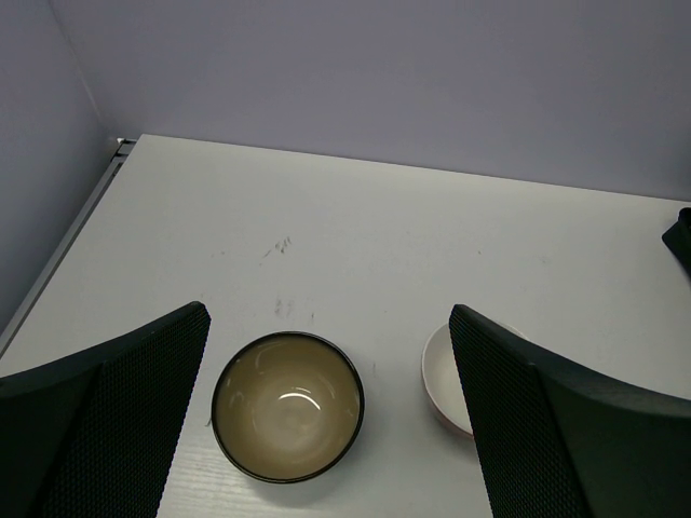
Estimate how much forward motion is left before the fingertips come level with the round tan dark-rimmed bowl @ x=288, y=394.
Roughly 73 millimeters.
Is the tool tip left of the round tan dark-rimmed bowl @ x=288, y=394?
no
